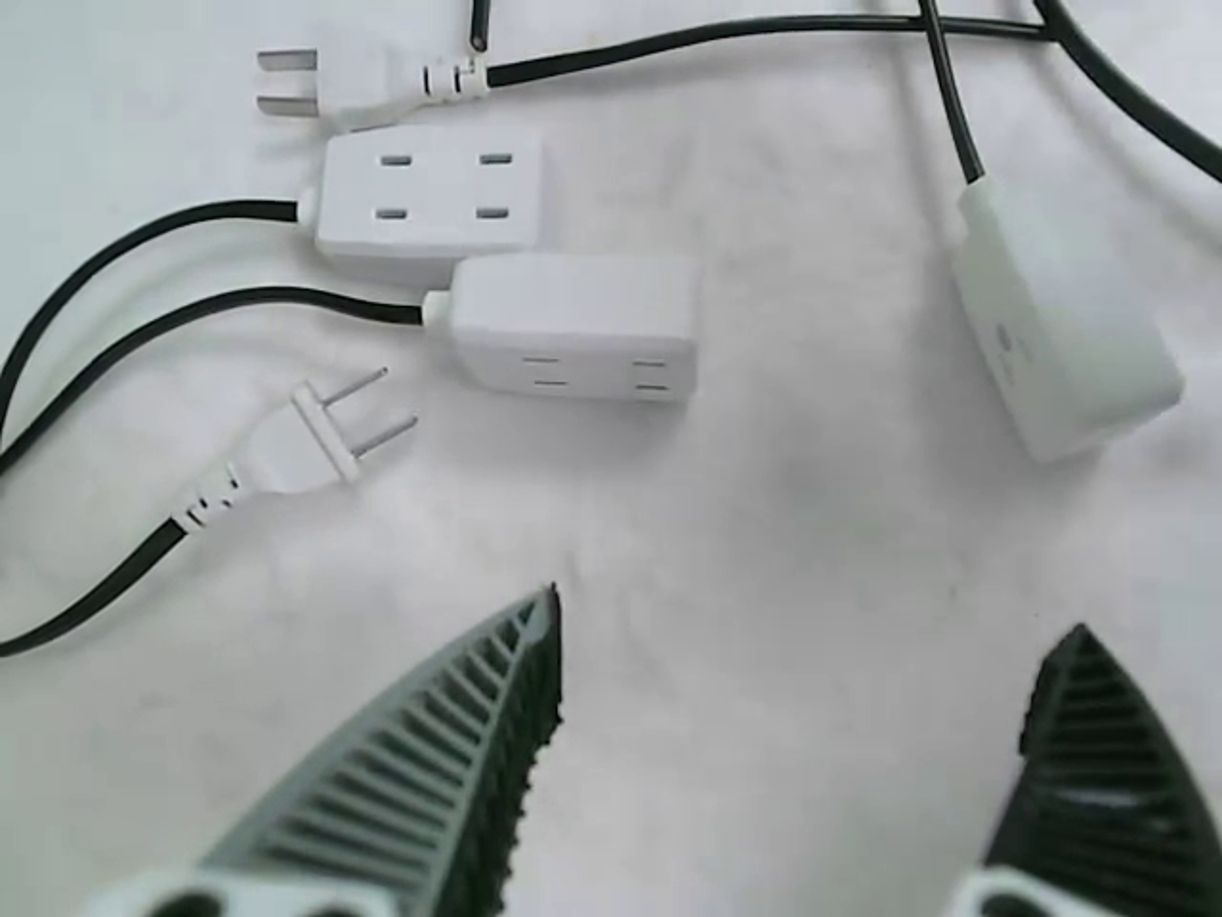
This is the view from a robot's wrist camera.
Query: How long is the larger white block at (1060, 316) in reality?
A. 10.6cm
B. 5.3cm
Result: B
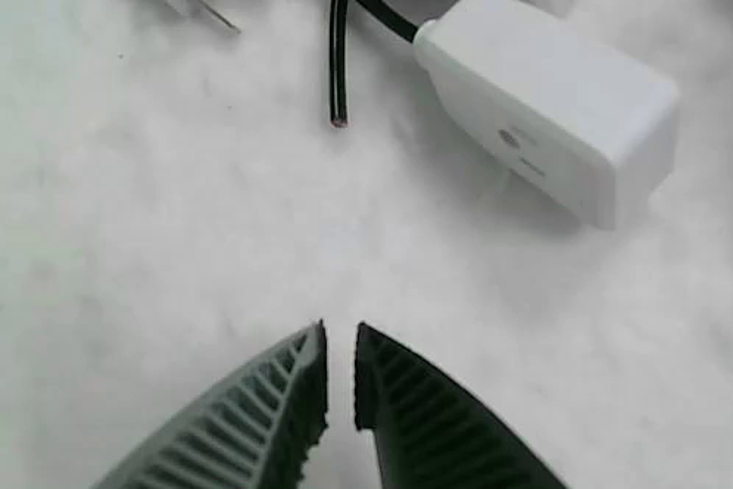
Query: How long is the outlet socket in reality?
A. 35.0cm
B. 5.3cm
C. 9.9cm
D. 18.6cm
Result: B
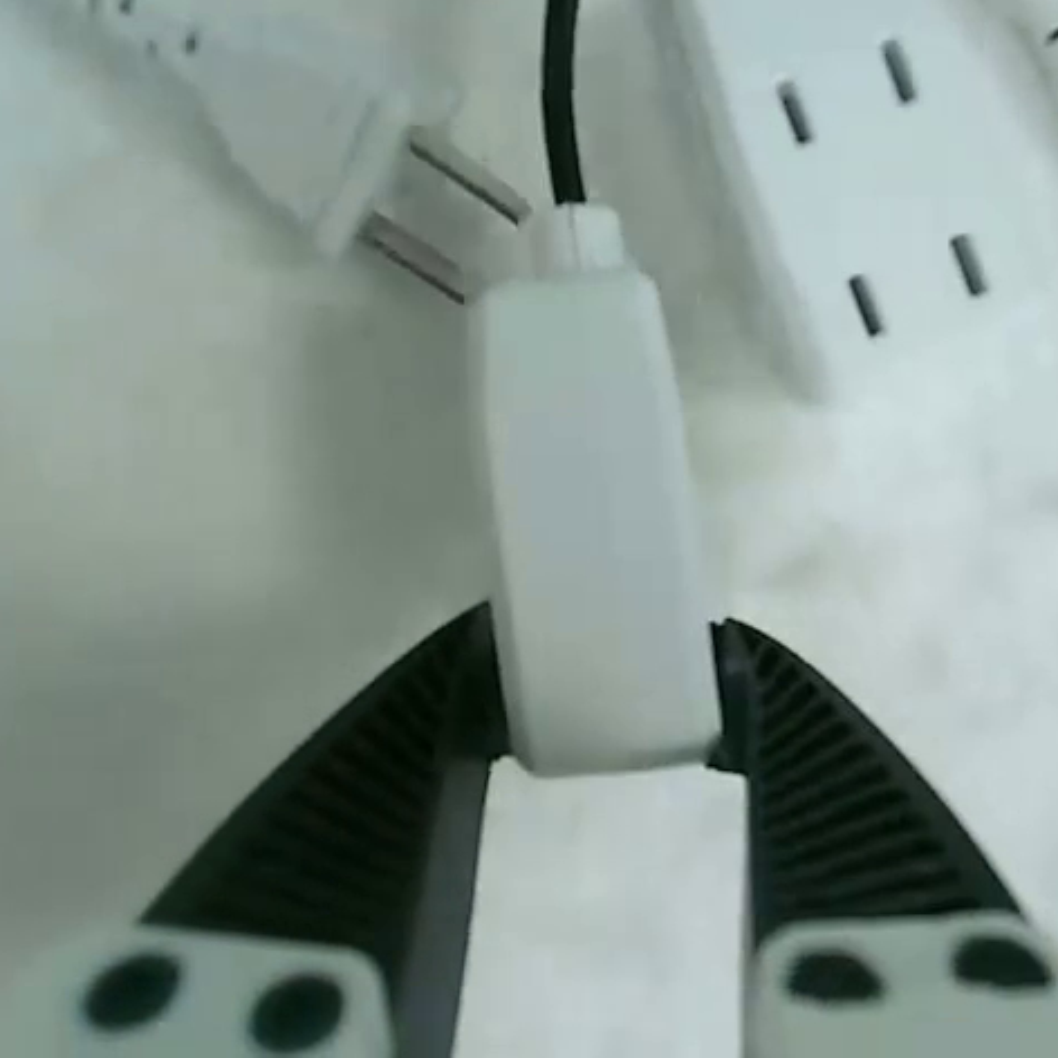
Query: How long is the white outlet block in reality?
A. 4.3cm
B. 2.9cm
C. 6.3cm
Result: C
